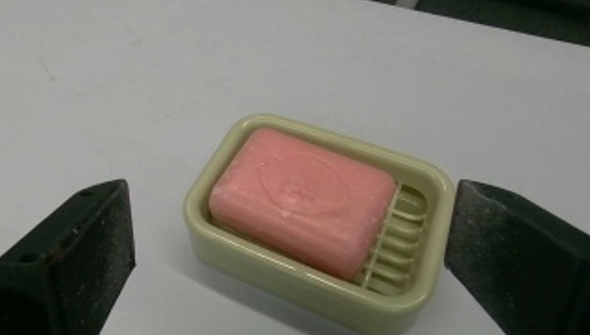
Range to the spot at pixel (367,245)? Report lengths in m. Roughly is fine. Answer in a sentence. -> The spot at pixel (367,245) sits about 0.18m away.
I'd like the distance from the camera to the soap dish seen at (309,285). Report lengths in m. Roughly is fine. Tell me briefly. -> Around 0.18m.
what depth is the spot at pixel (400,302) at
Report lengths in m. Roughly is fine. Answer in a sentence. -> It's 0.17m away.
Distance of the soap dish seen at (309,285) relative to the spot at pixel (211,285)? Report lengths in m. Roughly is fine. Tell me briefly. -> About 0.06m, straight-line.
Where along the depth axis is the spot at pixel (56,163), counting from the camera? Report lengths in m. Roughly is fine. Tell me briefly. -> Roughly 0.25m from the viewpoint.
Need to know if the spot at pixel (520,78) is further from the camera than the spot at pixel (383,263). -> yes
